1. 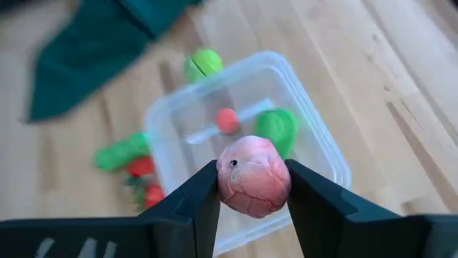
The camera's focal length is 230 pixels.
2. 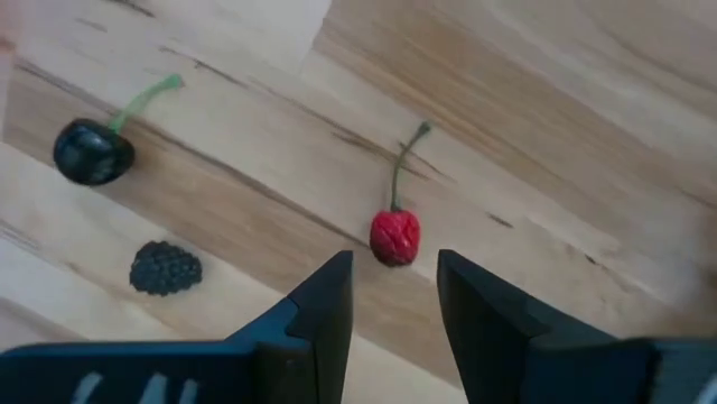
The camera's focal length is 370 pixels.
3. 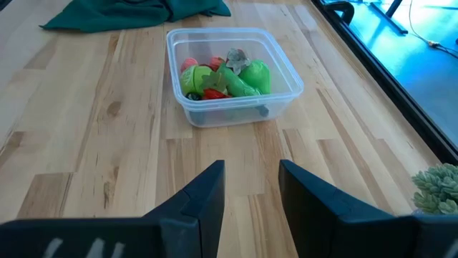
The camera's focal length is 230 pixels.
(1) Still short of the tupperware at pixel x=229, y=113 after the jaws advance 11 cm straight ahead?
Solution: yes
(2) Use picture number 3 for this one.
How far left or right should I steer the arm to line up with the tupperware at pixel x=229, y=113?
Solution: 1.7 cm to the left
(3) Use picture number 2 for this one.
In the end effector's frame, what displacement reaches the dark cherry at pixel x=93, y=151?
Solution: 11.1 cm to the left, 2.7 cm up and 3.5 cm forward
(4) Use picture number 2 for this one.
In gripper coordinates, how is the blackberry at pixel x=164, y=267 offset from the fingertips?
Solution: 9.4 cm to the left, 2.2 cm down and 3.4 cm forward
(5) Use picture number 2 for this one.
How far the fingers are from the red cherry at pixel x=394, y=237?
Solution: 2.5 cm
